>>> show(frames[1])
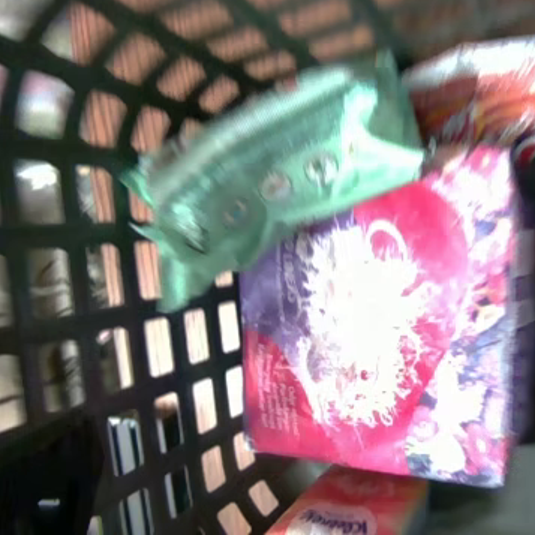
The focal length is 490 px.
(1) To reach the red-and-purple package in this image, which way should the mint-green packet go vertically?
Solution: down
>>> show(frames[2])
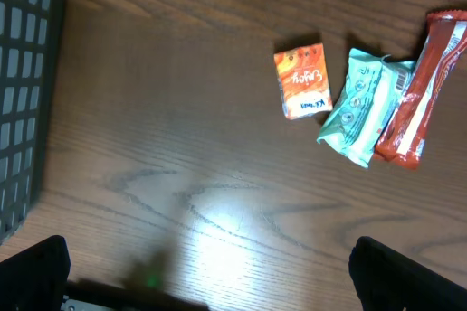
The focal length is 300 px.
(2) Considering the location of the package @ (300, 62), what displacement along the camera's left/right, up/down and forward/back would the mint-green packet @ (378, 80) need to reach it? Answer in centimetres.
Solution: 7.8 left, 2.1 up, 1.2 forward
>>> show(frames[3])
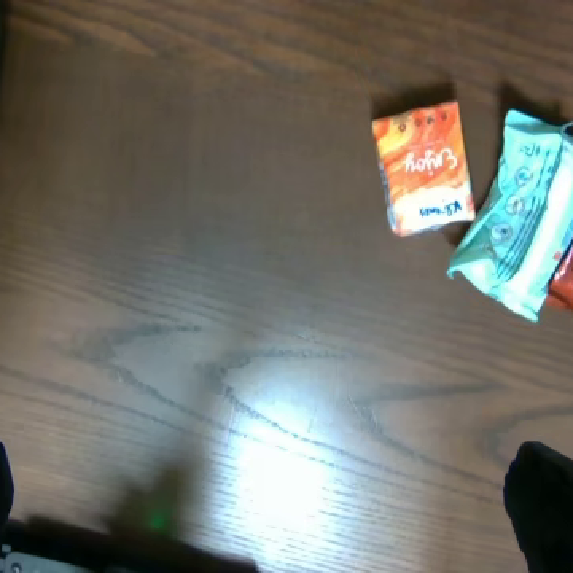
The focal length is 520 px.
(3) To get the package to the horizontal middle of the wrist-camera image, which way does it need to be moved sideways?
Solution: left
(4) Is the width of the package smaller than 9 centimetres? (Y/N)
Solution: Y
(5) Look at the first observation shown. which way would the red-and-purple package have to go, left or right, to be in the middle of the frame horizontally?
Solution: left
